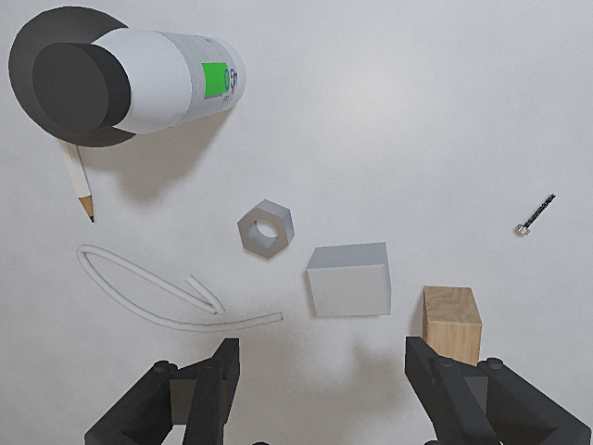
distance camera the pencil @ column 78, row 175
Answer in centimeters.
28.4 cm
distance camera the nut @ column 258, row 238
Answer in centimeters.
27.0 cm
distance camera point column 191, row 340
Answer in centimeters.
33.2 cm
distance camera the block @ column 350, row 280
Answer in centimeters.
23.6 cm
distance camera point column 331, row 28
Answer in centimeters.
21.8 cm
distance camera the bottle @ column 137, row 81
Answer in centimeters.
14.9 cm
